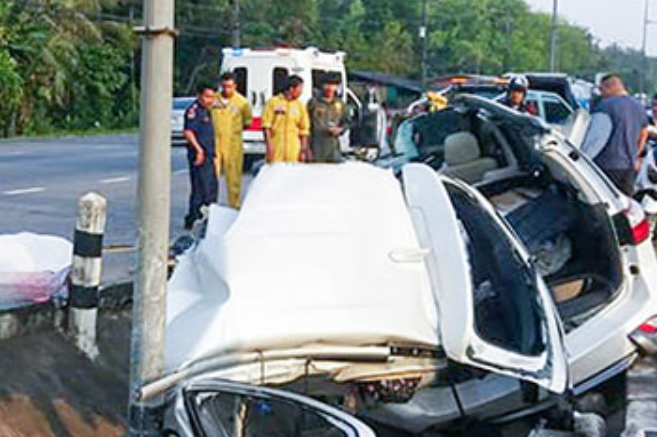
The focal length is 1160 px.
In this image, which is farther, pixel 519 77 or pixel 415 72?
pixel 415 72

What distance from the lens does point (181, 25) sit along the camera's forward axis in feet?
168

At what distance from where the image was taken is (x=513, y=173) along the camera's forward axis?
865 cm

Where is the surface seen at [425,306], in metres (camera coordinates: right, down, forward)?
(0.44, 0.40, 5.32)

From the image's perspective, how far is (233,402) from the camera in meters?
4.66

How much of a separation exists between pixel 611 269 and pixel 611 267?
0.01 m

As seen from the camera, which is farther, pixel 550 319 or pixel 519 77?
pixel 519 77

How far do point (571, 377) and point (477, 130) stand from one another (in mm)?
3076

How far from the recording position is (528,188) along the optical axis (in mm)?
8592

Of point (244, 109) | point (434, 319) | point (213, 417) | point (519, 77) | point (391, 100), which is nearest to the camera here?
point (213, 417)

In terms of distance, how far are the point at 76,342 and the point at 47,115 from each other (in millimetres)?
36982

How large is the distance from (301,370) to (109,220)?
26.2 ft

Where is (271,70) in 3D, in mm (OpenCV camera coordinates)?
(-1002, -2599, 20178)

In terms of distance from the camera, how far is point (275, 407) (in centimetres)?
469

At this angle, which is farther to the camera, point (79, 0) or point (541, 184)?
point (79, 0)

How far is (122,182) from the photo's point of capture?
1793 cm

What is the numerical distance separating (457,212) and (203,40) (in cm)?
4759

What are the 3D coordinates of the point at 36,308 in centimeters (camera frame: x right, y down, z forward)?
(-182, 56, 714)

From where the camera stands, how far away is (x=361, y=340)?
16.9 feet

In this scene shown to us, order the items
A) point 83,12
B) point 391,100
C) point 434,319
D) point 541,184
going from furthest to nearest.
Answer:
point 391,100
point 83,12
point 541,184
point 434,319

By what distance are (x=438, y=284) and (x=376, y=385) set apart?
555 millimetres

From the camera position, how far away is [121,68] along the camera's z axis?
47.4 metres

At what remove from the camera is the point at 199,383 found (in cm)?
445
